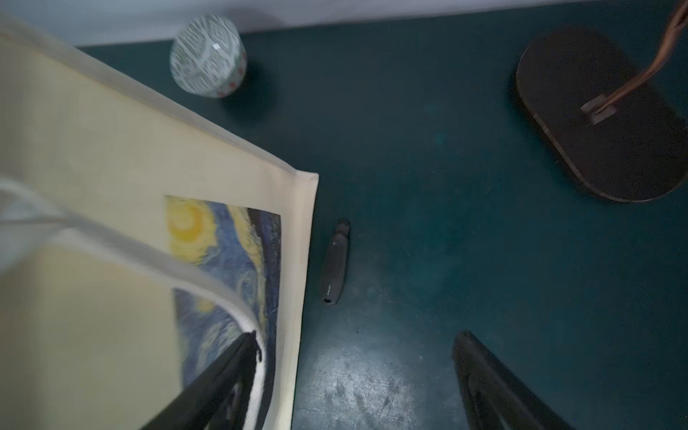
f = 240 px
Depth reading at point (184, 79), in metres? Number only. 0.378
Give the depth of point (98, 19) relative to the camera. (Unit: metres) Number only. 0.470
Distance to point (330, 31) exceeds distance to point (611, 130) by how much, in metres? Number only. 0.117
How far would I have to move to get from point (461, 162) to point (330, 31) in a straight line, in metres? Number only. 0.291
